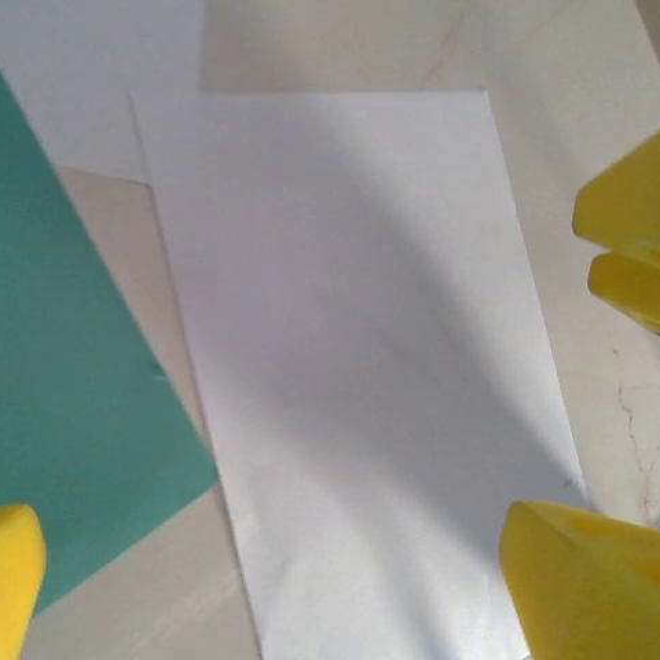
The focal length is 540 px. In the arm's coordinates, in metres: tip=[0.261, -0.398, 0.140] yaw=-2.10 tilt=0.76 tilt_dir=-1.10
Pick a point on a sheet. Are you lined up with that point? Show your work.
Sheet: pixel (369, 343)
Where the gripper would land if it went straight down: (123, 475)
Error right in the picture ≈ 0.112 m
Error up in the picture ≈ 0.054 m
Picture right, in the arm's axes = (cos(yaw), sin(yaw)) = (cos(-2.10), sin(-2.10)) = (-0.505, -0.863)
Picture up, in the arm's axes = (-sin(yaw), cos(yaw)) = (0.863, -0.505)
Move = error right · picture right + error up · picture up = 0.112 · (-0.505, -0.863) + 0.054 · (0.863, -0.505) = (-0.010, -0.124) m
New position = tip + move = (0.261, -0.398) + (-0.010, -0.124) = (0.251, -0.522) m
Length of the move = √((-0.010)² + (-0.124)²) = 0.124 m
Lined up (within 0.02 m)? 0.124 ≥ 0.02, so no
